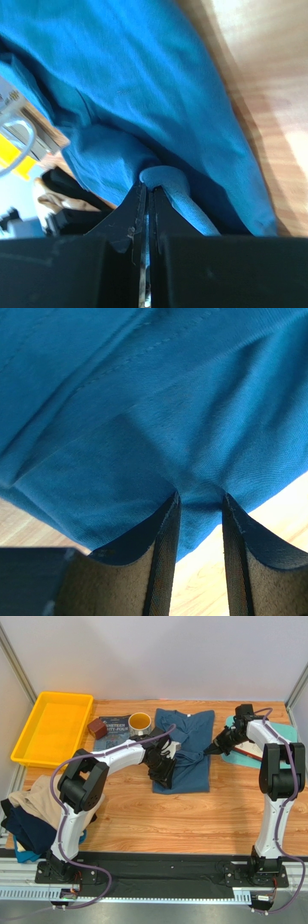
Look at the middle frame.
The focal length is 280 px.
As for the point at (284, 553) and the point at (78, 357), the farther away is the point at (78, 357).
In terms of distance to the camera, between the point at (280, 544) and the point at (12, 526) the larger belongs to the point at (12, 526).
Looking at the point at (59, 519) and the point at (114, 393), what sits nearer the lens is the point at (114, 393).
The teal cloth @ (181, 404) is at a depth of 0.128 m.
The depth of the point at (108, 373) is 0.113 m.
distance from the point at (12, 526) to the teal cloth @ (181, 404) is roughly 0.093 m
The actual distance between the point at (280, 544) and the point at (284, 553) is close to 0.008 m.
